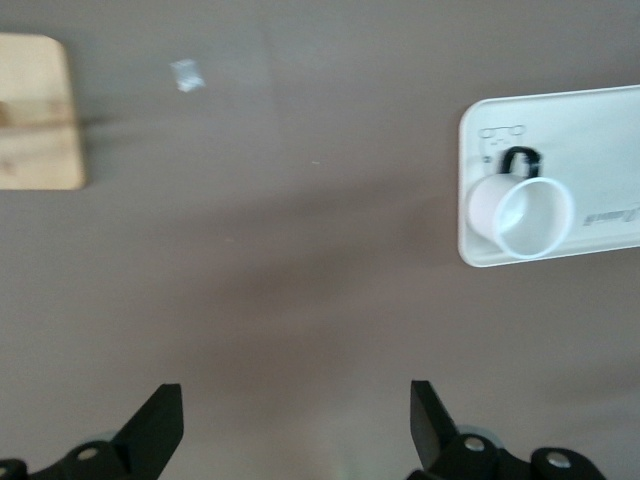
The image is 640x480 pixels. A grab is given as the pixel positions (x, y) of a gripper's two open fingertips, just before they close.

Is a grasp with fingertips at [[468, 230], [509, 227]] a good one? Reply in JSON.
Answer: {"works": true}

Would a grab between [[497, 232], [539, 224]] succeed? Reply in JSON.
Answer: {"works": false, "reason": "too_narrow"}

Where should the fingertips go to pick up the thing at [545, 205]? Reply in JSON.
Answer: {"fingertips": [[467, 231], [509, 222]]}

